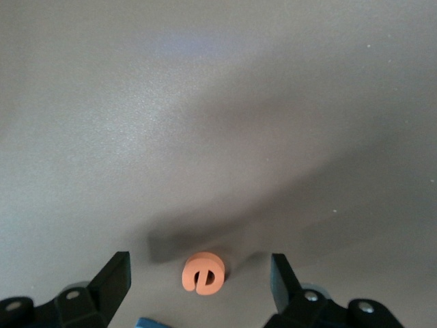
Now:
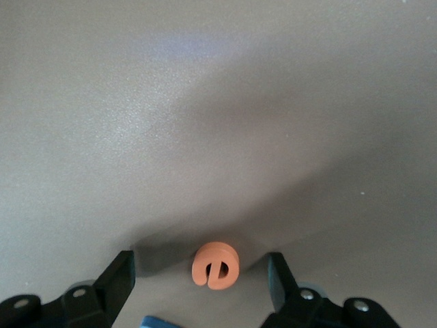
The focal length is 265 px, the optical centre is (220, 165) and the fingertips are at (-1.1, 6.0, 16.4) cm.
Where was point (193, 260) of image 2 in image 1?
[183, 267]
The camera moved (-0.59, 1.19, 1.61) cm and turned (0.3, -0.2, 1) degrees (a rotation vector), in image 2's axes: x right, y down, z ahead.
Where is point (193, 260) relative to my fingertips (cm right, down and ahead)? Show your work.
Same point in image 1: (183, 267)
Lens distortion: small
Without the rotation = (183, 267) rotated by (-0.3, 0.2, -1) degrees = (186, 269)
Parallax in y = 269 − 260 = 9 px, too small to triangulate
Depth by eye ≈ 15.0 cm
Right of the camera = (x − centre x) × depth ÷ focal length = (193 − 220) × 15.0 ÷ 265 = -1.5 cm
Down from the camera = (y − centre y) × depth ÷ focal length = (260 − 165) × 15.0 ÷ 265 = 5.4 cm
From the fingertips = (right, down, depth) − fingertips = (-1.5, 5.4, 15.0) − (-1.1, 6.0, 16.4) = (-0.4, -0.6, -1.4) cm
Between the fingers? yes
